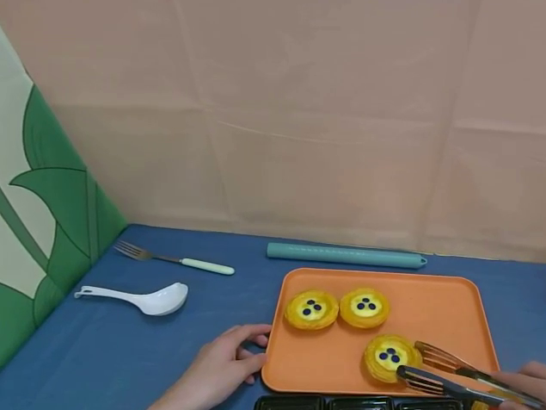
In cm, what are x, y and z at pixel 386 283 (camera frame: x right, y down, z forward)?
(17.2, 13.5, 60.9)

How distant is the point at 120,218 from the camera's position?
0.778 metres

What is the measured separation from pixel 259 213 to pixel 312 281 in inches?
6.42

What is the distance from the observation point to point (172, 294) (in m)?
0.622

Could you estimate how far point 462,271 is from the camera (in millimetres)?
648

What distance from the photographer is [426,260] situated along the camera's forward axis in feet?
2.145

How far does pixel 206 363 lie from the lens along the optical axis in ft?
1.476

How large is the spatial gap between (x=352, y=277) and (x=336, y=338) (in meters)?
0.111

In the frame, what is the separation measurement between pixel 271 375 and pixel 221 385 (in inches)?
3.46

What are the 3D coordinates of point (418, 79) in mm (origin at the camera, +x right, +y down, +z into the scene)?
(175, -172, 484)

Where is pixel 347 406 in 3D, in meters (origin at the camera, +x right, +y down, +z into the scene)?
(0.085, 0.266, 0.467)

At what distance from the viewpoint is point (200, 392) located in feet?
1.390

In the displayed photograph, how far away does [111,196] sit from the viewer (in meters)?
0.748

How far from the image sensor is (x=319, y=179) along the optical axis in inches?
24.82

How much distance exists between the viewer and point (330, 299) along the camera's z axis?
1.878ft

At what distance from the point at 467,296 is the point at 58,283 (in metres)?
0.587

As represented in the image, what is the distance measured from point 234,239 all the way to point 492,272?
17.84 inches
